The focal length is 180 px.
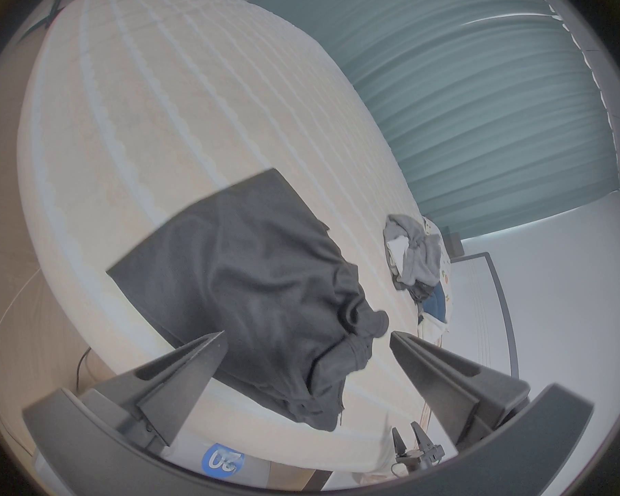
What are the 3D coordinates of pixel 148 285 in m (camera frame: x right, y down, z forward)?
(-0.119, 0.028, 0.101)

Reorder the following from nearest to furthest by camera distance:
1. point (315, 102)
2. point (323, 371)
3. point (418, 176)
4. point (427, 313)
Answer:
point (323, 371)
point (315, 102)
point (427, 313)
point (418, 176)

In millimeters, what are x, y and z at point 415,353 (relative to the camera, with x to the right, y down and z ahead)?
(47, 46, 64)

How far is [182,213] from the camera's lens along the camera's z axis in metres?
0.134

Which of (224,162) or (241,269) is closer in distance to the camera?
(241,269)

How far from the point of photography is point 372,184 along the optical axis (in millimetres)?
519

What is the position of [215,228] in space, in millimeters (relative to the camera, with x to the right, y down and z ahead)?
(-86, -17, 148)

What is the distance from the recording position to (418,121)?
3.545ft

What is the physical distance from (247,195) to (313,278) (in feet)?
0.380

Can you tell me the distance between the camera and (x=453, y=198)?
1.274 meters

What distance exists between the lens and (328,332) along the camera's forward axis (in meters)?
0.208

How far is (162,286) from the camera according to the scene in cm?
10.8

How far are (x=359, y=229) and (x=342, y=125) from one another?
13.76 inches

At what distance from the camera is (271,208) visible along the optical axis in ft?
0.647

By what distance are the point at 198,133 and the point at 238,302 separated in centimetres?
19.1

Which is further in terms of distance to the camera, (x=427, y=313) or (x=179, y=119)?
(x=427, y=313)

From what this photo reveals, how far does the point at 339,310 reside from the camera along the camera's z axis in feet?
0.766

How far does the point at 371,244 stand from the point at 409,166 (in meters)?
1.352

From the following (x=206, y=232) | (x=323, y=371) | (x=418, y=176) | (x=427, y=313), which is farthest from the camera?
(x=418, y=176)

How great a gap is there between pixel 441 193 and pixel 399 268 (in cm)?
137.8

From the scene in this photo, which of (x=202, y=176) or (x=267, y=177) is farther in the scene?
(x=267, y=177)

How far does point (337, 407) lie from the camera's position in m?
0.195

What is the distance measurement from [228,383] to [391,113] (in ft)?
5.694
